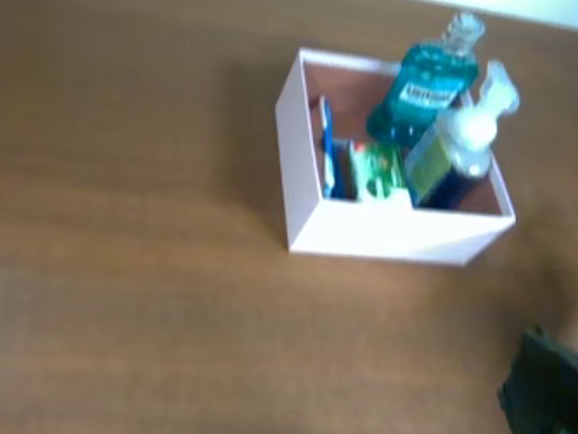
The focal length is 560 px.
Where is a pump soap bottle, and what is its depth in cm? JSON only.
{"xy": [449, 163], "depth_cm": 53.6}
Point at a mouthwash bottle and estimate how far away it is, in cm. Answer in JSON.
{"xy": [436, 76], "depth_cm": 57.3}
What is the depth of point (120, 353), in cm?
45.5
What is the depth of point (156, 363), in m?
0.456
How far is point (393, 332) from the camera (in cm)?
52.3
